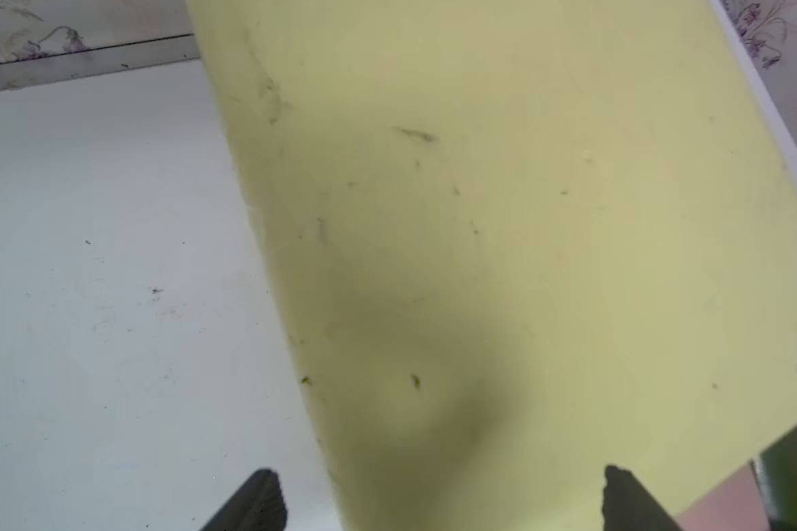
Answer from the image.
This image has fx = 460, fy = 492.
Relative to the jaws and in their own frame, the yellow cutting board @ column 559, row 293 is 30 millimetres to the right, 15 millimetres up and 47 millimetres forward.
